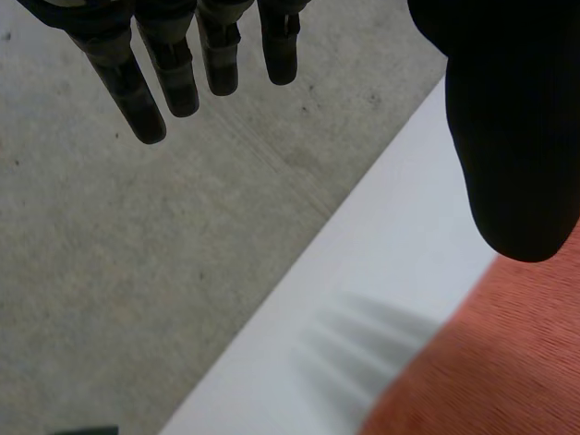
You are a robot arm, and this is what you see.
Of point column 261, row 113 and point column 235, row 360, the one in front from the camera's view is point column 235, row 360.
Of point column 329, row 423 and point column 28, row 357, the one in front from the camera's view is point column 329, row 423.
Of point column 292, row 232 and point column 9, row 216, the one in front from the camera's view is point column 9, row 216.
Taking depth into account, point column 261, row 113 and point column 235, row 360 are 37.0 cm apart.
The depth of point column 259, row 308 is 55.6 cm.
